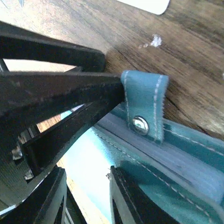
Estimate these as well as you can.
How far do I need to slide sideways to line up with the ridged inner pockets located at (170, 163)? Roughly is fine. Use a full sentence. Lining my fingers up with the ridged inner pockets located at (170, 163) takes a sideways move of 3 cm to the right.
